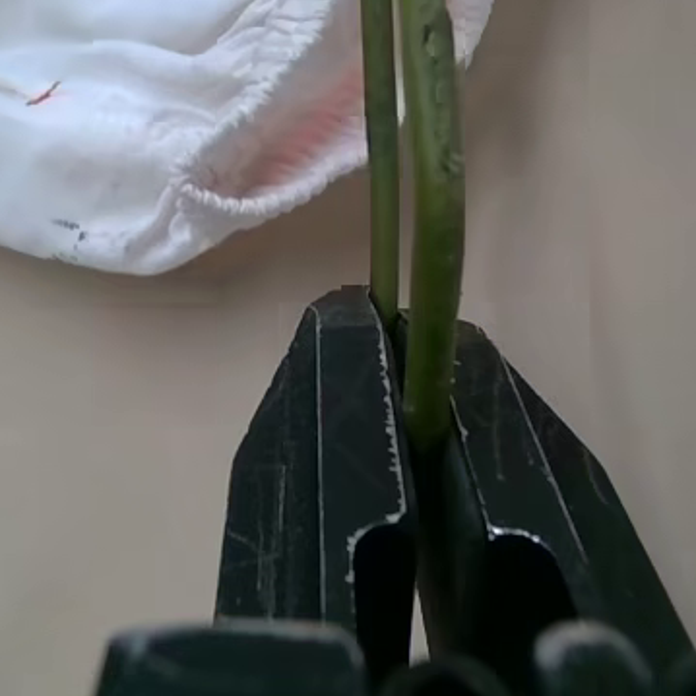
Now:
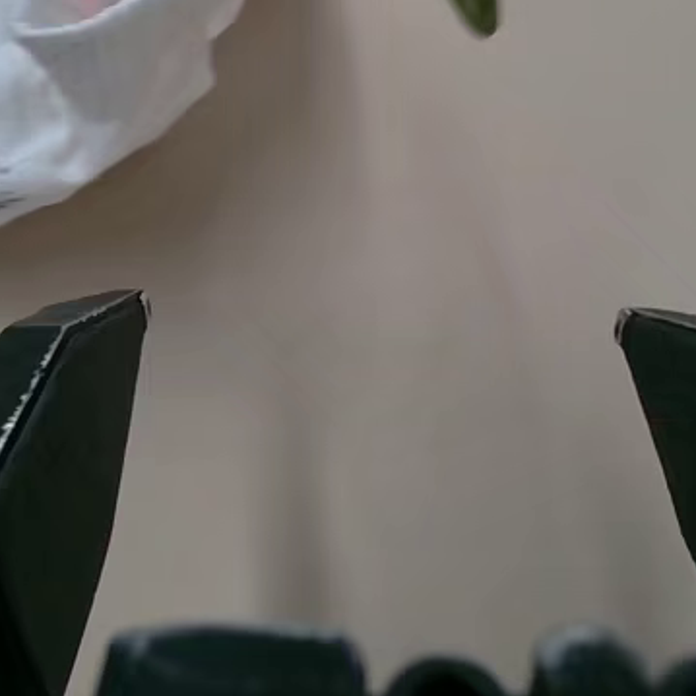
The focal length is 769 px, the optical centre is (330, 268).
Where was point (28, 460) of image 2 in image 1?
on the gripper
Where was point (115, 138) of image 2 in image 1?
moved
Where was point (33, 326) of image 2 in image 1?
on the gripper
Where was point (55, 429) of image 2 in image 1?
on the gripper
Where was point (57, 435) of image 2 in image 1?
on the gripper
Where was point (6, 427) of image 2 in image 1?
on the gripper
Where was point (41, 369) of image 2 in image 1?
on the gripper
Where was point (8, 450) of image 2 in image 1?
on the gripper
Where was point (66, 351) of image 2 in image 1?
on the gripper
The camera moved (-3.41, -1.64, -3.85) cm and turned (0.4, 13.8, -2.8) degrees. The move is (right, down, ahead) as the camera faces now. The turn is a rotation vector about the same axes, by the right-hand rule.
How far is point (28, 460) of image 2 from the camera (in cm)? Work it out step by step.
Same point in image 1: it moves with the camera, so can't triangulate
Depth ~ 6.1 cm
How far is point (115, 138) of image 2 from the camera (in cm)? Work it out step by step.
Same point in image 1: it moved, so can't triangulate
Depth ~ 16.6 cm
